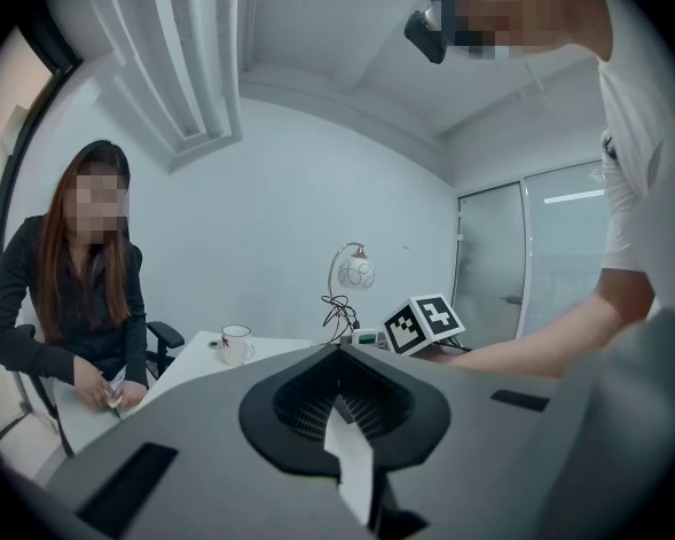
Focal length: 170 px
Along the camera's viewing axis, the spot at pixel 308,170 is 1.33 meters out.
The spot at pixel 431,292 and the spot at pixel 308,170 sit about 1.88 meters from each other.
Along the camera's viewing axis, the spot at pixel 477,130 is 1.65 meters out.
Measured from the camera, the farther of the spot at pixel 431,292 and the spot at pixel 276,325 is the spot at pixel 431,292.
The distance between the lens and the spot at pixel 275,289 is 1.29 meters.
The spot at pixel 225,192 sits 1.11 meters from the camera.
